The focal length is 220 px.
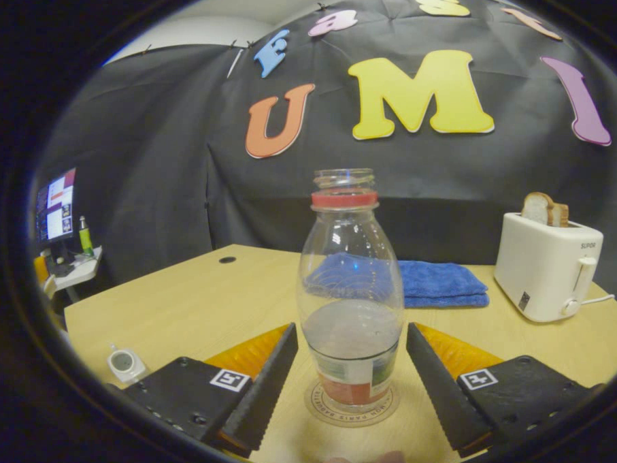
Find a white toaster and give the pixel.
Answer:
[552,275]

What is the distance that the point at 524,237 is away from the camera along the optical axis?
0.213m

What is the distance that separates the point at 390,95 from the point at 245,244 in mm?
830

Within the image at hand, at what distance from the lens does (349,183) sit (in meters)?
0.098

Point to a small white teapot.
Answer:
[124,363]

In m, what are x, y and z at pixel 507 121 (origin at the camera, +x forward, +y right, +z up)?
(0.256, 0.404, 0.279)

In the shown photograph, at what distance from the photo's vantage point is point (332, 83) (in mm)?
536

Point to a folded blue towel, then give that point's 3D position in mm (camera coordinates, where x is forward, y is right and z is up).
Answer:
(443, 286), at (313, 230, -110)

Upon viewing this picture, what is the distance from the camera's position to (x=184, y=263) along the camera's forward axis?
664mm

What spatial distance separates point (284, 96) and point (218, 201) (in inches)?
25.26

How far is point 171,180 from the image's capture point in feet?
3.009

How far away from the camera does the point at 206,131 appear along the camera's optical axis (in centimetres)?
99.8

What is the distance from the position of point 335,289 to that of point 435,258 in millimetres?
455

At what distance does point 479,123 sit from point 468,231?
28.5 centimetres

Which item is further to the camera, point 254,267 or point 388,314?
point 254,267

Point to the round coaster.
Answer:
(319, 404)

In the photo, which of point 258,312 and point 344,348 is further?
point 258,312

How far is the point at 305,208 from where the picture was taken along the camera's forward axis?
644 mm

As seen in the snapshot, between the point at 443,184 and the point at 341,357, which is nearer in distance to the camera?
the point at 341,357

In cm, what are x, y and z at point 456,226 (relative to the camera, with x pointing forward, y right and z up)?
(39.6, 31.8, 1.3)

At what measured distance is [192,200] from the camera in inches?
39.74

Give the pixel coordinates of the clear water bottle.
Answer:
(352,281)
